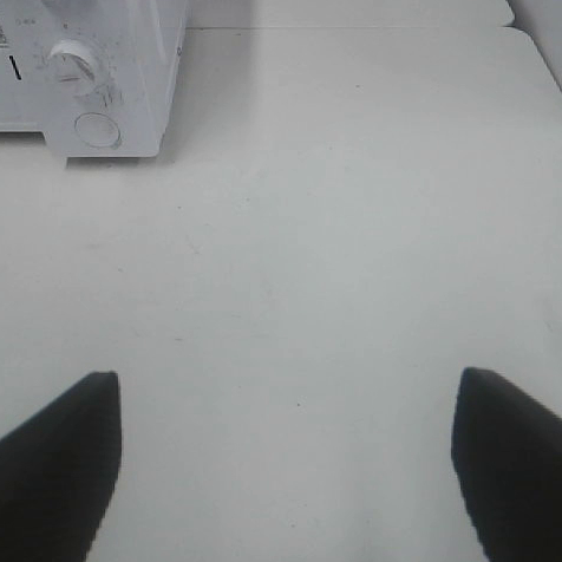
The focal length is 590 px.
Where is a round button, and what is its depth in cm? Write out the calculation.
Position in the image: (97, 129)
Edge pixels: (76, 130), (118, 130)
Size in the image = 118 - 76 = 42 px
True size: about 3.5 cm
Depth = focal length * true size / size in the image = 590 * 3.5 / 42 = 49.2 cm
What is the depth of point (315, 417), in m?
0.38
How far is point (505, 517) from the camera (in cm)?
9.9
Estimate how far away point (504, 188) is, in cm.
51.9
